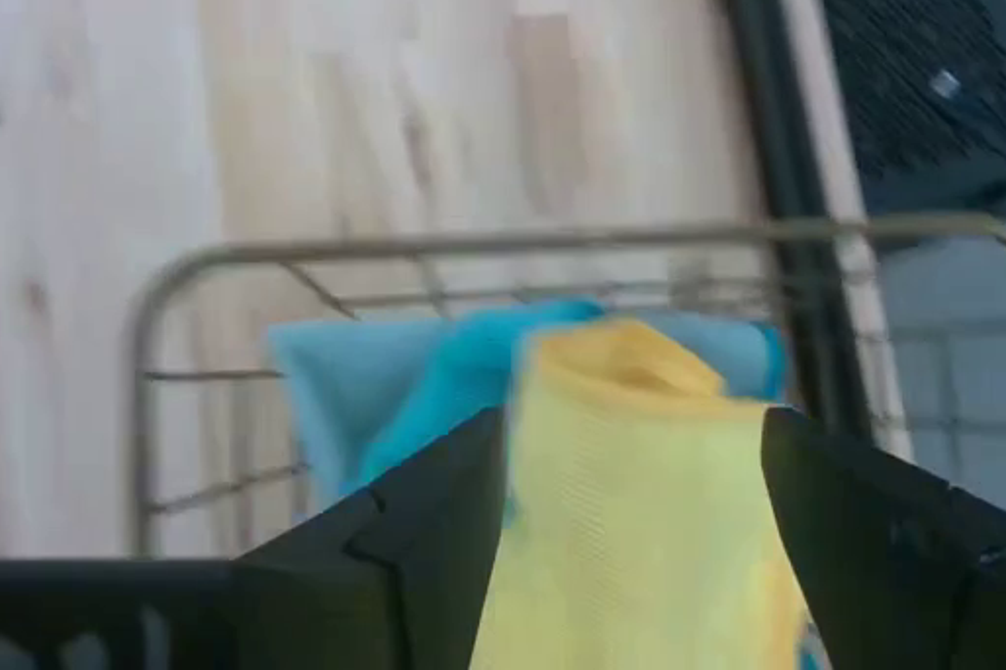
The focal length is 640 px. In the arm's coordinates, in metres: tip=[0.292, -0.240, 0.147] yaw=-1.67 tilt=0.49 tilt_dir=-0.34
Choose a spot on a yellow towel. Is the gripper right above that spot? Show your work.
Yellow towel: pixel (625, 494)
Where the gripper would land: (607, 421)
Gap right in the image ≈ 0.005 m
Gap up in the image ≈ -0.016 m
Image right, in the arm's axes = (cos(yaw), sin(yaw)) = (cos(-1.67), sin(-1.67)) = (-0.099, -0.995)
Image up, in the arm's axes = (-sin(yaw), cos(yaw)) = (0.995, -0.099)
Move = gap right × image right + gap up × image up = 0.005 × (-0.099, -0.995) + (-0.016) × (0.995, -0.099) = (-0.016, -0.003) m
New position = tip + move = (0.292, -0.240) + (-0.016, -0.003) = (0.276, -0.243) m
Distance to move = √((-0.016)² + (-0.003)²) = 0.016 m
Lined up (within 0.02 m)? 0.016 < 0.02, so yes
